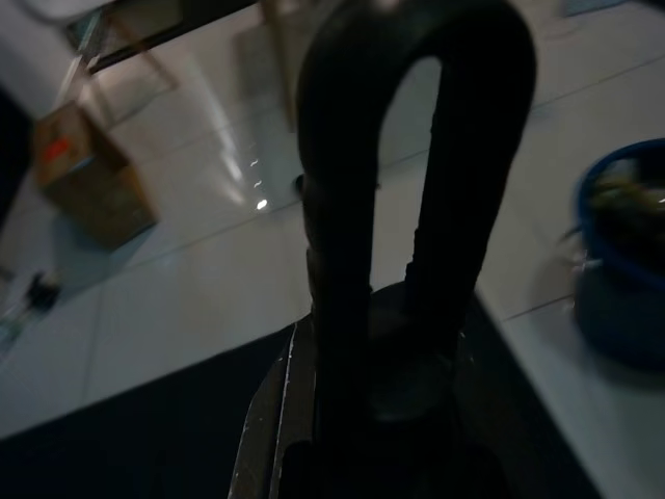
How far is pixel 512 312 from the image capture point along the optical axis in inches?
32.91

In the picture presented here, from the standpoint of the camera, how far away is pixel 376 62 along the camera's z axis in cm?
7.6

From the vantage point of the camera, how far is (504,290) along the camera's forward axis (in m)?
0.86

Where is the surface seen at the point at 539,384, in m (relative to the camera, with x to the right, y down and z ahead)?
(0.376, 0.255, 0.758)

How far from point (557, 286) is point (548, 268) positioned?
1.65 inches

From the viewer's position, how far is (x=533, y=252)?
89.0cm

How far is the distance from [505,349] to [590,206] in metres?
0.32

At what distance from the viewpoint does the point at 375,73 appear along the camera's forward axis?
0.08 metres

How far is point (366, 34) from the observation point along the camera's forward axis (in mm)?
75

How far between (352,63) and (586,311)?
83.2cm

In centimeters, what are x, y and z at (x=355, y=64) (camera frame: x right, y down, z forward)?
(0.4, -3.3, 7.7)

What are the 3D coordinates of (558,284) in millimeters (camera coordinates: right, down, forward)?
(454, 82, 839)

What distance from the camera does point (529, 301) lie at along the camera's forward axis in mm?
837

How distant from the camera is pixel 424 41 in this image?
0.08 m

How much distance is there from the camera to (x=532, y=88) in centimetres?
9.3
